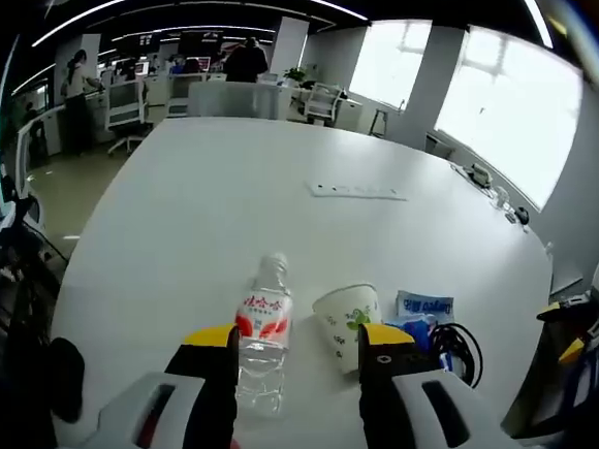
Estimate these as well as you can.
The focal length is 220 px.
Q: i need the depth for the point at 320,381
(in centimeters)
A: 17.7
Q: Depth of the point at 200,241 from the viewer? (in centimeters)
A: 28.6
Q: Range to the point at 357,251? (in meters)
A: 0.341
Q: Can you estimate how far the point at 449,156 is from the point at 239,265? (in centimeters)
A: 274.8
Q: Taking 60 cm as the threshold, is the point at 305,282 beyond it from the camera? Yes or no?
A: no
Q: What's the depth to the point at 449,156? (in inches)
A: 81.7
